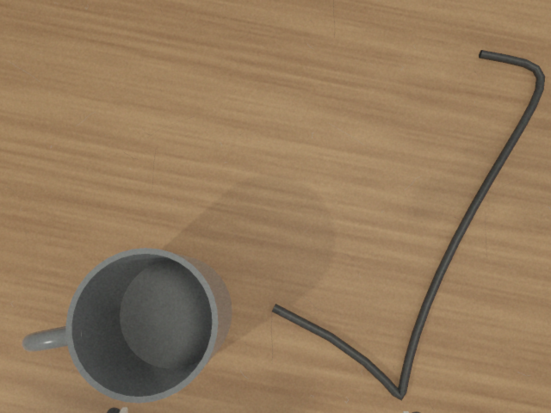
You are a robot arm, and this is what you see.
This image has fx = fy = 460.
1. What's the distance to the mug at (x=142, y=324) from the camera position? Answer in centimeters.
30.7 cm
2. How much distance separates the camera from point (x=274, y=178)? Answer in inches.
12.9 in
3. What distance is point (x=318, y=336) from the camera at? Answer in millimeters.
309 mm
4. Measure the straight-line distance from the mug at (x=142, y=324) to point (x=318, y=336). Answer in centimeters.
11.7 cm
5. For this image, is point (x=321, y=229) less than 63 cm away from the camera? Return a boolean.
true
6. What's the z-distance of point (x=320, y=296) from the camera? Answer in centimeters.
31.4 cm
